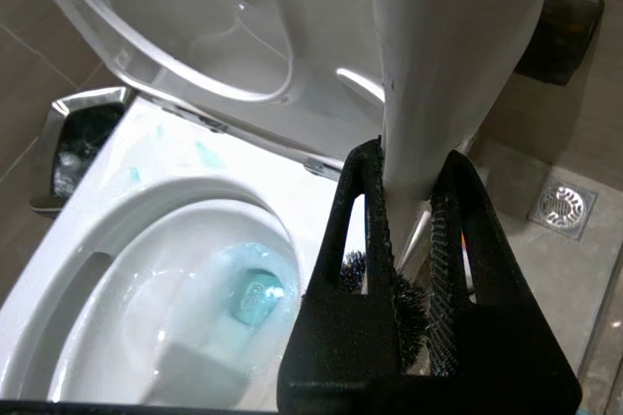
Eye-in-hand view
1. The floor drain near <564, 201> width?
1: 7 inches
2: 4 inches
3: 26 inches
4: 14 inches
2
2. Compute the depth of the floor drain near <564, 201> in camera coordinates.
1: 19 inches
2: 11 inches
3: 34 inches
3
